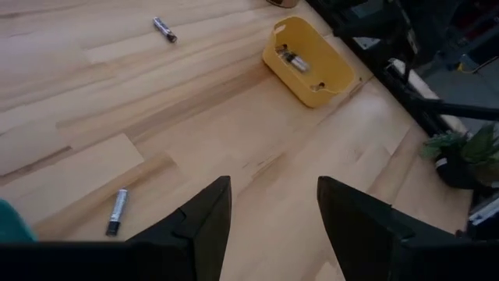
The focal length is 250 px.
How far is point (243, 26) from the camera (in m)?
0.460
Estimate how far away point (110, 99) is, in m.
0.293
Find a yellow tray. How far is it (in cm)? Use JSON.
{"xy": [293, 33], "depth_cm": 46.1}
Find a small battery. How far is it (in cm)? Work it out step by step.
Location: (113, 225)
Edges: (110, 235), (124, 189)
Size in the image = sqrt((124 - 110)^2 + (235 - 189)^2) = 48 px
Real size: about 4.4 cm
Distance from the camera = focal length * real size / size in the image = 250 * 4.4 / 48 = 22.9 cm
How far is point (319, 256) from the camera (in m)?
0.319
